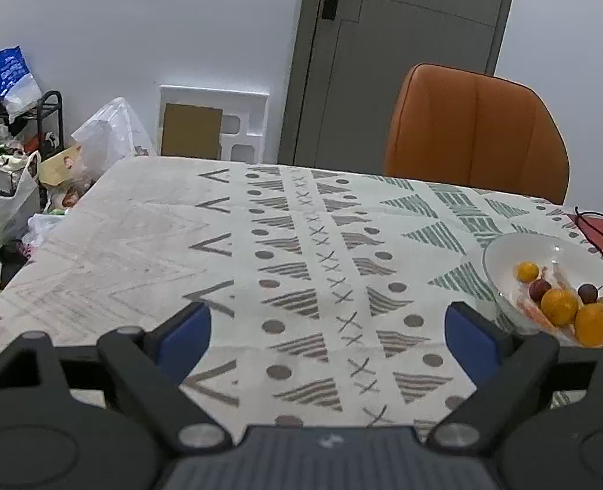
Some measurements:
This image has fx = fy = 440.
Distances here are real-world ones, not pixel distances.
straight-line distance point column 45, row 215 to point column 525, row 316 = 149 centimetres
nearer to lens (point column 10, row 337 / point column 82, row 13) = point column 10, row 337
point column 538, row 301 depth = 40 centimetres
point column 107, row 210 / point column 10, row 337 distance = 21 centimetres
point column 525, row 316 distance from lens = 34 centimetres
point column 45, row 215-point column 301, row 33 closer to camera = point column 45, row 215
point column 107, row 210 depth estimate = 45 centimetres
